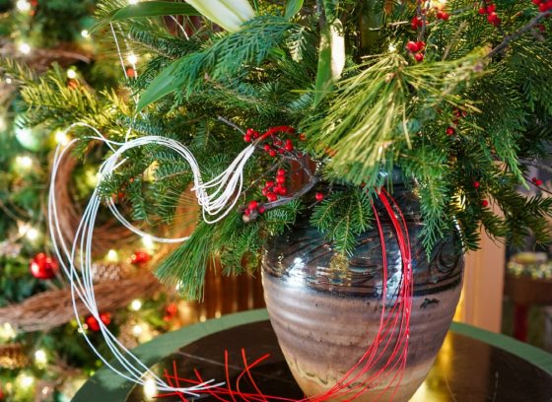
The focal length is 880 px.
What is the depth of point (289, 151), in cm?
101.6
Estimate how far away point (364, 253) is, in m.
1.013
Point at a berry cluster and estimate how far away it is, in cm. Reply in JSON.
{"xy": [279, 147], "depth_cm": 102.2}
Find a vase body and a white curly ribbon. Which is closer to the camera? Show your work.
Vase body: at (353, 301), depth ≈ 101.8 cm
White curly ribbon: at (82, 241), depth ≈ 115.6 cm
Compare the depths: 101.8 < 115.6
Closer to the camera: vase body
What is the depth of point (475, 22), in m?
0.954
